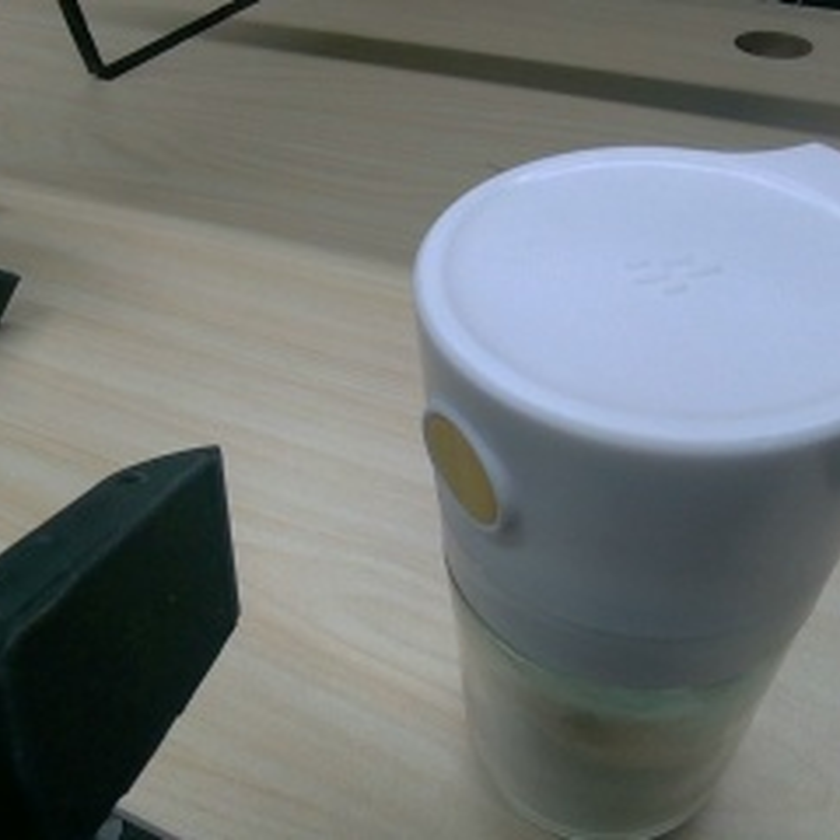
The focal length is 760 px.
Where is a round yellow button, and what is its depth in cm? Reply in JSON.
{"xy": [463, 467], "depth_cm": 9.3}
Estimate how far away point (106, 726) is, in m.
0.067
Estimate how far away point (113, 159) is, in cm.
41.5
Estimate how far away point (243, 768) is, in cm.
19.1
